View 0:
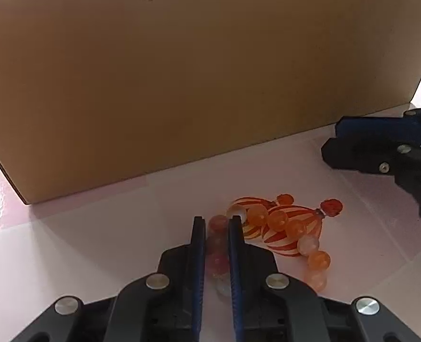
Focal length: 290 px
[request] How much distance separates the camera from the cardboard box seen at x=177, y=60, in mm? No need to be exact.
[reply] 114
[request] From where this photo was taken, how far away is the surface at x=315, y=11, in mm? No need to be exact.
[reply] 115
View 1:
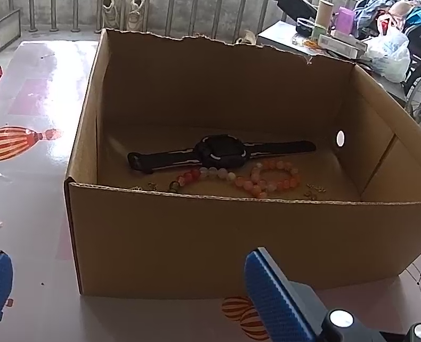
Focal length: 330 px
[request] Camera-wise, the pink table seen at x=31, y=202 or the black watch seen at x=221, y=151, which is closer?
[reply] pink table
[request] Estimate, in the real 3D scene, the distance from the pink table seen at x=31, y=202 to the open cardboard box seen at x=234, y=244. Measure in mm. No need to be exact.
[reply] 184
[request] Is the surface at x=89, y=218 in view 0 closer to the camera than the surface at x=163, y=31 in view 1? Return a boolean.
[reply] true
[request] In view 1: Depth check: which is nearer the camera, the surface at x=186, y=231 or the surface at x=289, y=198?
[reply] surface at x=186, y=231
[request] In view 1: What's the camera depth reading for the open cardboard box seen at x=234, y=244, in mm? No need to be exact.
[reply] 181
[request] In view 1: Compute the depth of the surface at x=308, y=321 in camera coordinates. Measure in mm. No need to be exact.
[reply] 76
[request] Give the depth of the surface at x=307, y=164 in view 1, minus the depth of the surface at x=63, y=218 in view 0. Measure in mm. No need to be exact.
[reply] 244
